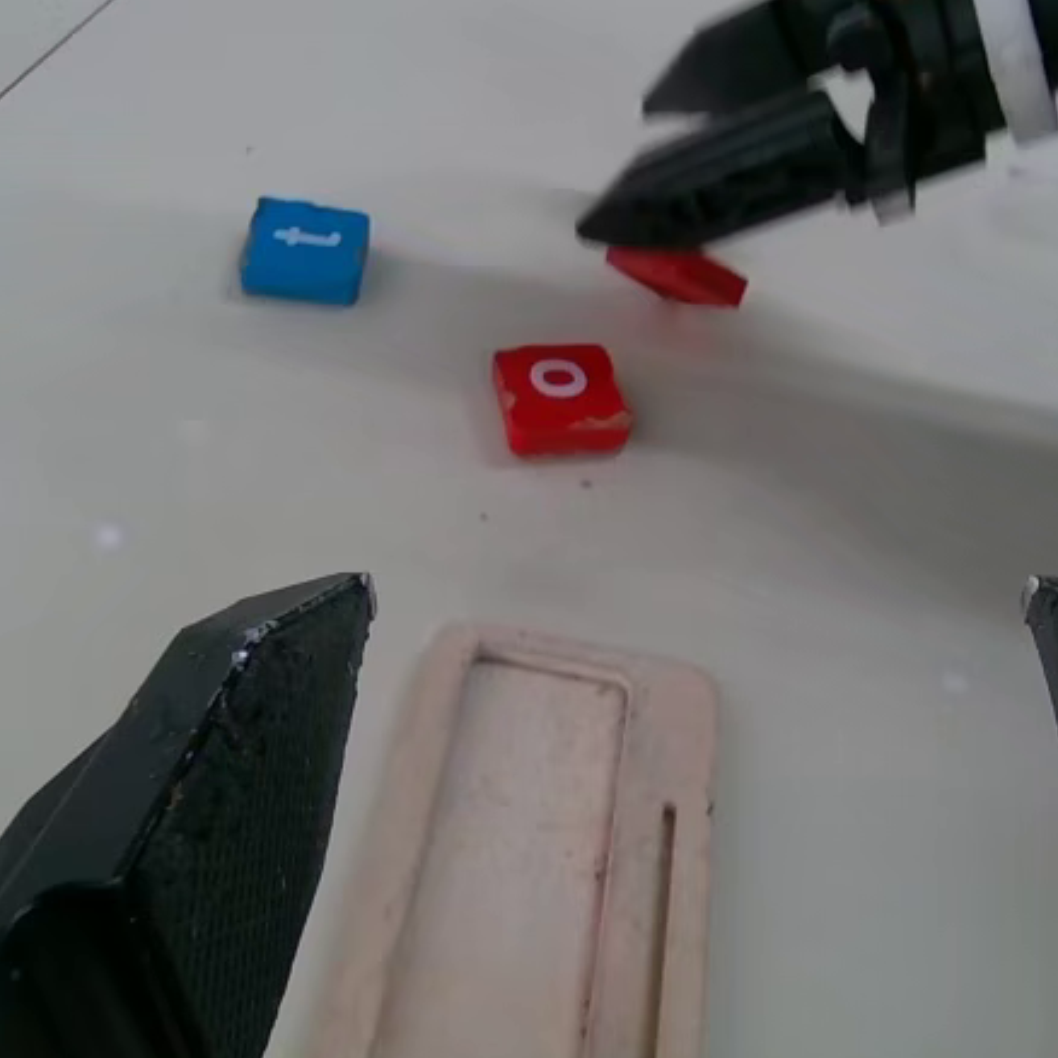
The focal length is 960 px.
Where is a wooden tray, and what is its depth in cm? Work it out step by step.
Pixel: (520, 977)
Opposite edges: (359, 869), (706, 885)
Span in pixels = √((706 - 359)² + (885 - 869)²) = 347 px
Actual span ≈ 6.2 cm
Depth = focal length × actual span / span in pixels = 960 × 6.2 / 347 = 17.2 cm
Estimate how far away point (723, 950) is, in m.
0.17
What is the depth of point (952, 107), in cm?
22.2
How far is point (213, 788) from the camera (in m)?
0.07
